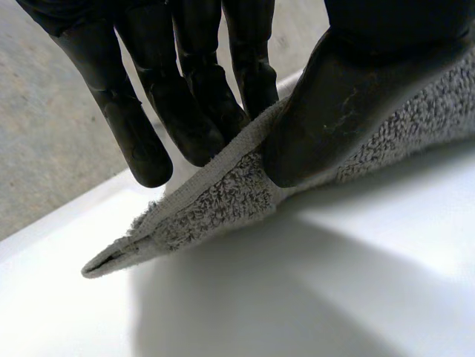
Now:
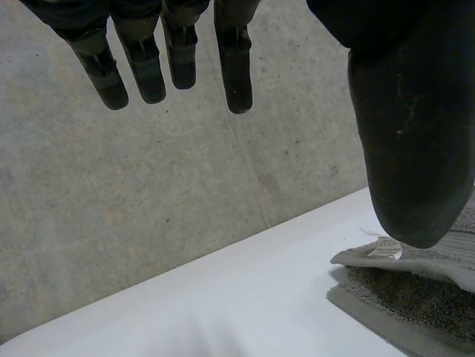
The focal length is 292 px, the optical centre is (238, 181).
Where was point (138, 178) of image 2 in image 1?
[37, 67]
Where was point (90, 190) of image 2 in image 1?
out of view
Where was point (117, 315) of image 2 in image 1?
[50, 231]
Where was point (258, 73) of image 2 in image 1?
out of view
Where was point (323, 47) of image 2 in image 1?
out of view
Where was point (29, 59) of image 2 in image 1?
out of view
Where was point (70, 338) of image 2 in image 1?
out of view
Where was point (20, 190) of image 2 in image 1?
out of view
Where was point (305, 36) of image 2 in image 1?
out of view
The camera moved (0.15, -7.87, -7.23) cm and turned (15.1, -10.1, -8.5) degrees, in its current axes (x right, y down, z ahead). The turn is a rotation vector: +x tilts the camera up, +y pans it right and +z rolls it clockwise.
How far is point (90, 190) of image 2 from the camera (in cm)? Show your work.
Same point in image 1: out of view, so can't triangulate
Depth ~ 56.7 cm
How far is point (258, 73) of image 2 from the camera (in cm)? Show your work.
Same point in image 1: out of view, so can't triangulate
Depth ~ 67.6 cm
